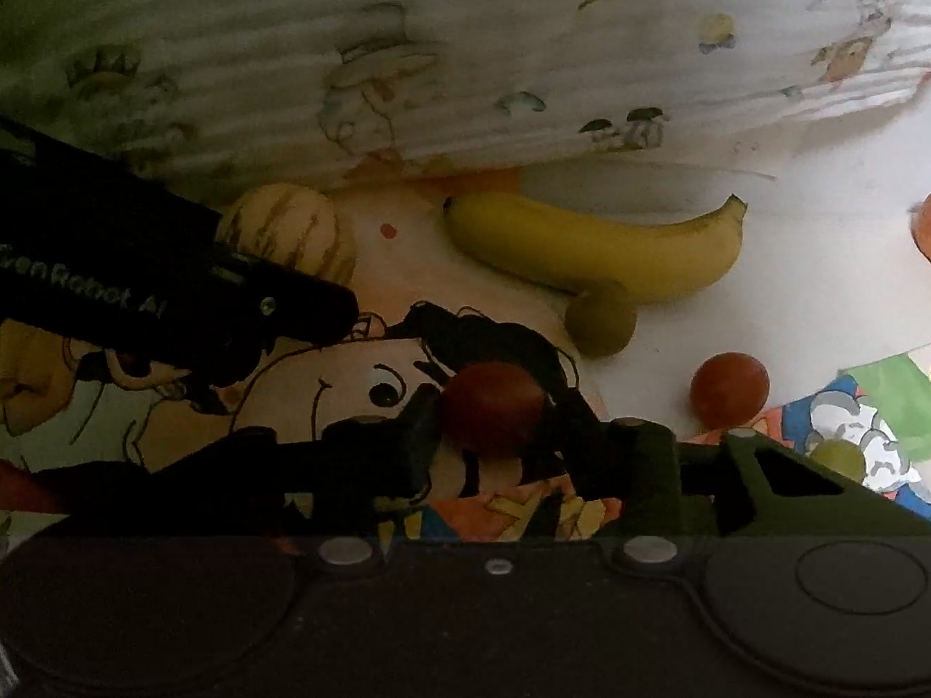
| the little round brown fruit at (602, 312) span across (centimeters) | 2.6 |
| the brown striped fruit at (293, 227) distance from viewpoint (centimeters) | 15.2 |
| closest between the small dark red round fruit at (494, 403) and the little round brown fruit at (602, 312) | small dark red round fruit |
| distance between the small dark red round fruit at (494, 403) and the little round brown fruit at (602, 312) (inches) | 2.3 |
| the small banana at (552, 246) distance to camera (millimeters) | 198 |
